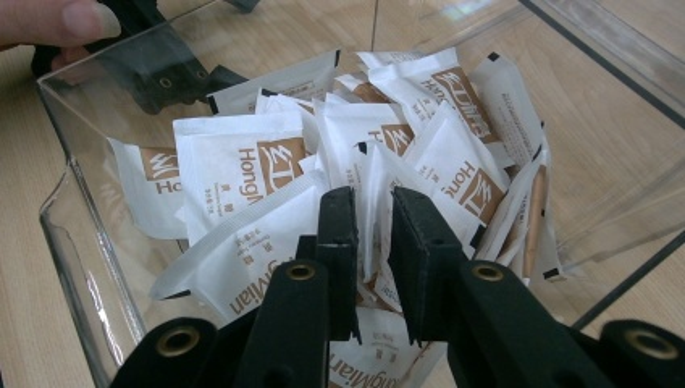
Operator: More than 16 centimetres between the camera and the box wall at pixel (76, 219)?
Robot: no
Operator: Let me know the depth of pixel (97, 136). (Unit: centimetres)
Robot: 12.8 centimetres
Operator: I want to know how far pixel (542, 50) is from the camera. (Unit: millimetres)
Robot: 247 millimetres
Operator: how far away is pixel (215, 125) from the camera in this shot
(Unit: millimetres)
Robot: 138 millimetres
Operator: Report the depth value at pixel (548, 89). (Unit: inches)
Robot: 9.2 inches
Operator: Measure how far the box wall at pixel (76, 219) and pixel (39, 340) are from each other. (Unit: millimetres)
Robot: 125 millimetres
